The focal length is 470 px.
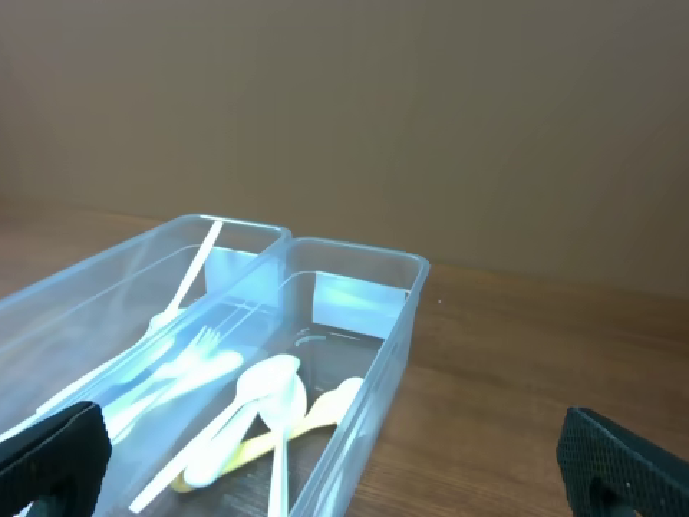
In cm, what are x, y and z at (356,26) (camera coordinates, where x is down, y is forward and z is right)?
(-27.1, 54.3, 1.4)

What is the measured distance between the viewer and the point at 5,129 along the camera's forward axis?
0.79 m

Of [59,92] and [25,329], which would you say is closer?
[25,329]

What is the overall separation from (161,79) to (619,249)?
2.109 feet

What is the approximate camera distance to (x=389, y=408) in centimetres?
37.6

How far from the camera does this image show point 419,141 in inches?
22.72

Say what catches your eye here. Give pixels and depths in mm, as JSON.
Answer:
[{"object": "plain wall", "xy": [452, 115], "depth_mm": 551}, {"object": "spoons", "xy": [259, 402], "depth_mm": 350}, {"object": "forks", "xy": [187, 361], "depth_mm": 406}]

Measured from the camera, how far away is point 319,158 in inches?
24.82

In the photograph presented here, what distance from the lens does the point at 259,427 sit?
0.34 m

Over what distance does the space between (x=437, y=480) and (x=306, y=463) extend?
0.09 m

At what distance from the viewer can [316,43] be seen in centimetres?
56.5

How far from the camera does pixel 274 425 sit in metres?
0.34

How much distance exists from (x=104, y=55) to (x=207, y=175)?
8.91 inches

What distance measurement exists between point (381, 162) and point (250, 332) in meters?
0.29

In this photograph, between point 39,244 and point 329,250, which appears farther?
point 39,244

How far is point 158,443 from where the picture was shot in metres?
0.33

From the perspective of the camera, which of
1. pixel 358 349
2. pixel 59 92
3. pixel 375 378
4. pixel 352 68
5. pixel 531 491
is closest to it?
pixel 375 378

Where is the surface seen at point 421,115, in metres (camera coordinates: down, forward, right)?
(-0.172, 0.563, 0.092)
